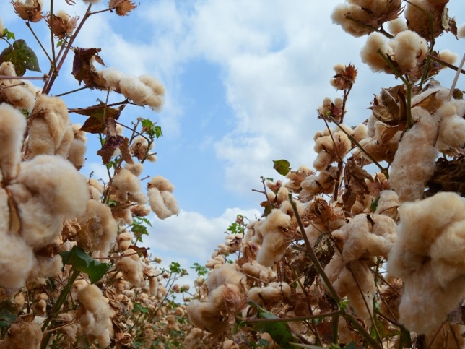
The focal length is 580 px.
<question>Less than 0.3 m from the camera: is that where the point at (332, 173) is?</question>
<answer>No.</answer>
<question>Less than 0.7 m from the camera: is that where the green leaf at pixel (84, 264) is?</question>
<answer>Yes.</answer>
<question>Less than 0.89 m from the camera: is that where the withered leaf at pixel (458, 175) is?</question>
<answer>Yes.</answer>
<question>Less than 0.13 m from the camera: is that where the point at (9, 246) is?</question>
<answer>No.</answer>
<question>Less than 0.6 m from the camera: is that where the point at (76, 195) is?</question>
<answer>Yes.</answer>
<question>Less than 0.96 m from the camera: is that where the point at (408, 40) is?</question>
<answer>Yes.</answer>
